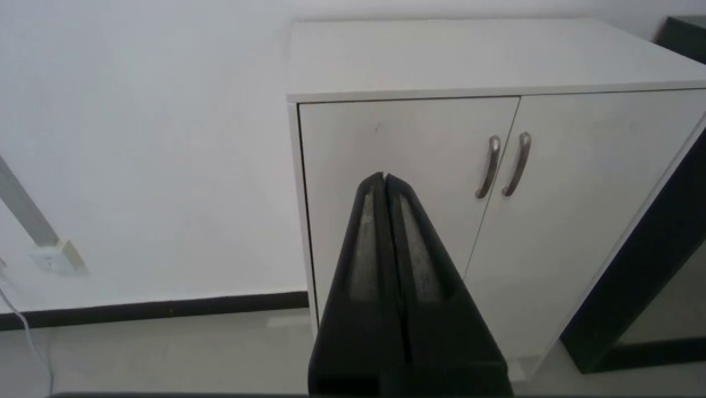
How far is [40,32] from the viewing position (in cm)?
54.6

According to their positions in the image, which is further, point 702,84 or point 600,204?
point 600,204

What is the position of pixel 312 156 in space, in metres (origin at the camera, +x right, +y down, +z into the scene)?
(-0.042, -0.045, 0.393)

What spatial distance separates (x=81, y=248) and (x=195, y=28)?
0.557 metres

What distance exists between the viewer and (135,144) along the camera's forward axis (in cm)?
66.7

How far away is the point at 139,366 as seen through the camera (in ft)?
2.909

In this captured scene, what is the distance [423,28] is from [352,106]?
0.834 feet

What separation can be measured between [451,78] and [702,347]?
3.434 ft

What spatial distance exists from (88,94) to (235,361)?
650mm

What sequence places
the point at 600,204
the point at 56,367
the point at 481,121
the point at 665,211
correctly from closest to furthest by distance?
the point at 481,121, the point at 600,204, the point at 665,211, the point at 56,367

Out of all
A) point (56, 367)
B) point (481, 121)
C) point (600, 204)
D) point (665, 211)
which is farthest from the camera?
point (56, 367)

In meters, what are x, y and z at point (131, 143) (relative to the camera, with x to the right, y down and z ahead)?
(-0.392, -0.098, 0.665)

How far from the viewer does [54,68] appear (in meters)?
0.577

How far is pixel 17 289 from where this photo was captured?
86.2 cm

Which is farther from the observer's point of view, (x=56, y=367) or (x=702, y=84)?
(x=56, y=367)

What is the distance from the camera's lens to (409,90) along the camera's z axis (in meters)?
0.368

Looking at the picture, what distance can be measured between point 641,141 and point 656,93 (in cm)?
6.2

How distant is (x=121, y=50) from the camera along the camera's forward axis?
0.571 m

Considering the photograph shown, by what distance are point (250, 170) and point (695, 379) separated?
3.821 ft

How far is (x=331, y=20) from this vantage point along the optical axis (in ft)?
1.882

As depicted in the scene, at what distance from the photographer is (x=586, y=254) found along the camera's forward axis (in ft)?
1.894

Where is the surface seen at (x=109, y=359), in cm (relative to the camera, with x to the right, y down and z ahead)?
(-58.8, 38.7, 89.6)

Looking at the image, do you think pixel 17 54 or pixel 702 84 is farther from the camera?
pixel 17 54
